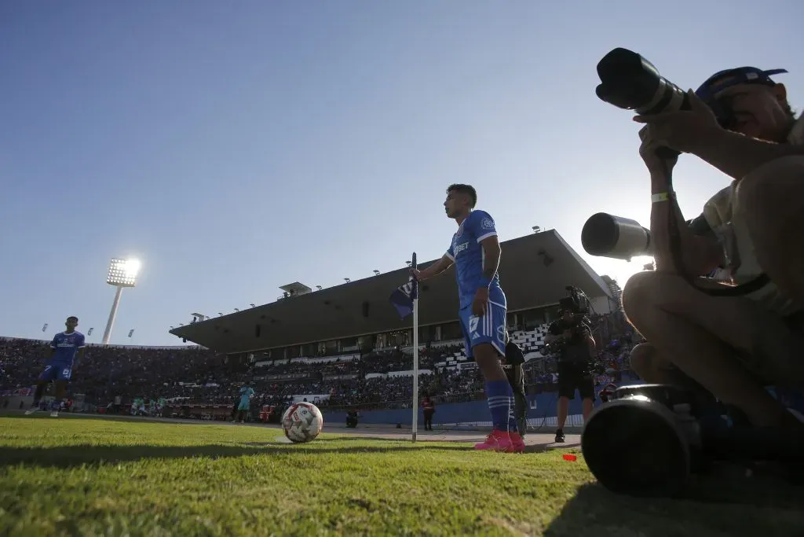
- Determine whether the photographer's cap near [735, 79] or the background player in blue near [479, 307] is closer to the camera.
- The photographer's cap
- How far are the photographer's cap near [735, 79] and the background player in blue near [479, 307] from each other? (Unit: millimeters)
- Approx. 1513 millimeters
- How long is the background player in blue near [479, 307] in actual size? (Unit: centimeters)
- Approx. 149.6 centimeters
